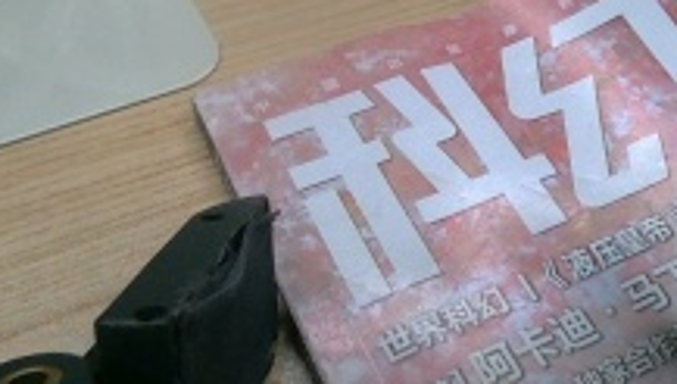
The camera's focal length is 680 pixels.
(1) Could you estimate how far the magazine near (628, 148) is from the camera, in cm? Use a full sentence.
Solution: The depth of the magazine near (628, 148) is 10.9 centimetres.
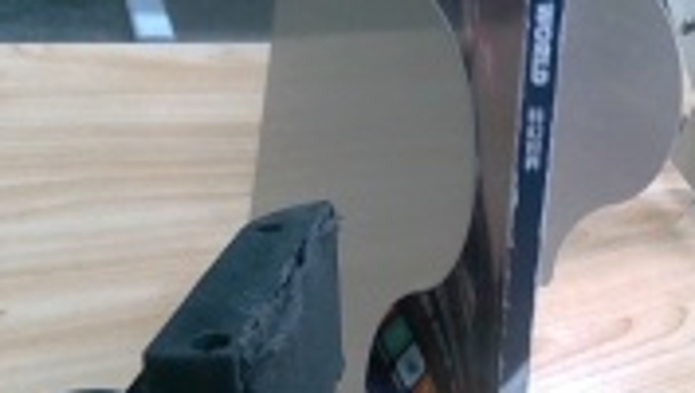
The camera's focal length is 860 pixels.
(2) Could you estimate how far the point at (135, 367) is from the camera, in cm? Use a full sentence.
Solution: The depth of the point at (135, 367) is 31.6 centimetres.
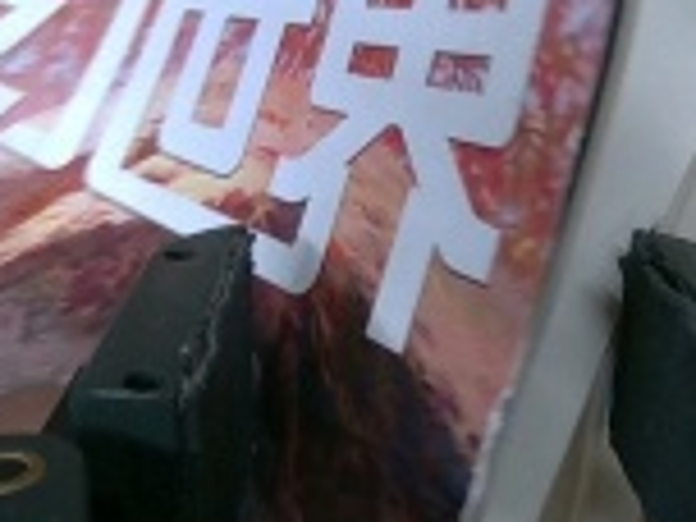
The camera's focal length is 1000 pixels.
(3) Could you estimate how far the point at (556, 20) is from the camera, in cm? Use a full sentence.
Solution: The depth of the point at (556, 20) is 9.4 centimetres.
